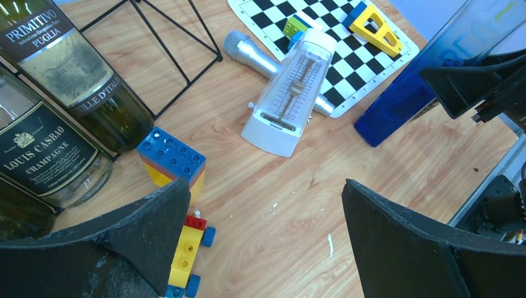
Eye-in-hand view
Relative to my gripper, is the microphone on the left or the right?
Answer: left
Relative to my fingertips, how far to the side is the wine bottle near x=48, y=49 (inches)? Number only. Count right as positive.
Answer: -8.6
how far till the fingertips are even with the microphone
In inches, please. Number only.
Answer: 14.0
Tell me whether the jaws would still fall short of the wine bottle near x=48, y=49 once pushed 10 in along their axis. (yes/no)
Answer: no
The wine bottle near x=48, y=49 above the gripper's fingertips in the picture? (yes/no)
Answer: yes
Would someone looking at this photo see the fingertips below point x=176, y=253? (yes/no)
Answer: no
